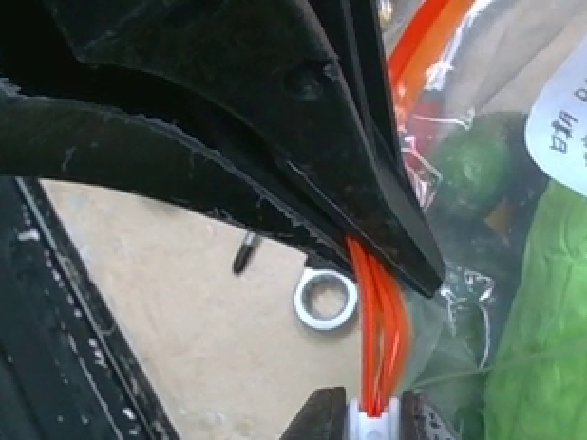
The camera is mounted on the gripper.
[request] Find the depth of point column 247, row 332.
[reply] 40.4 cm
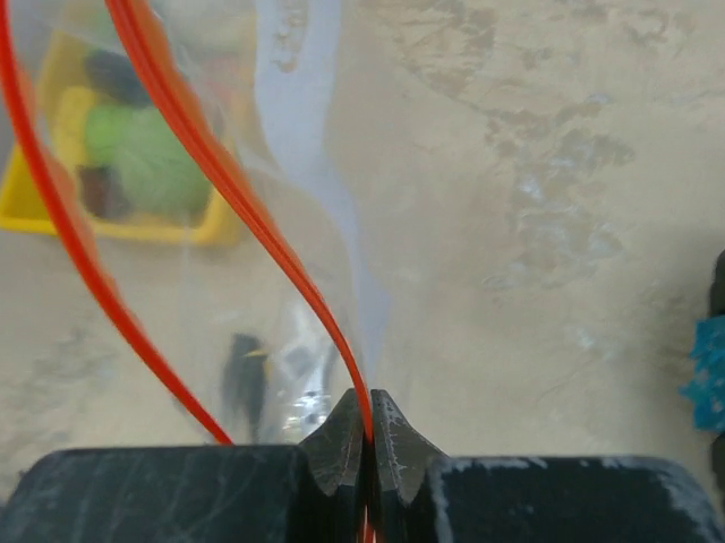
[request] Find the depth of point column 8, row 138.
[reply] 57.1 cm
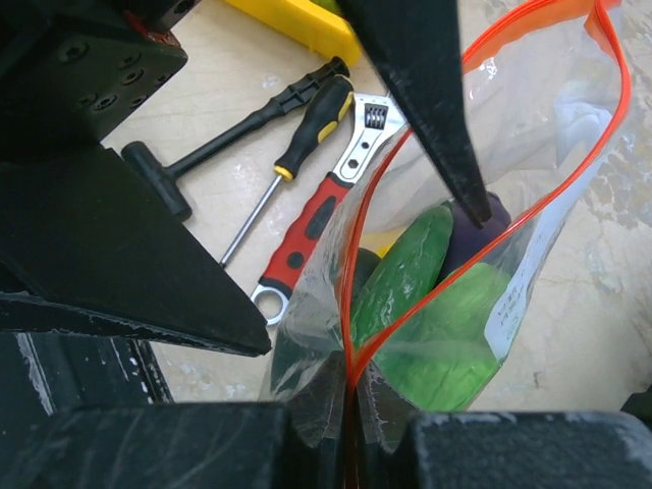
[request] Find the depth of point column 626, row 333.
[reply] 35.2 cm
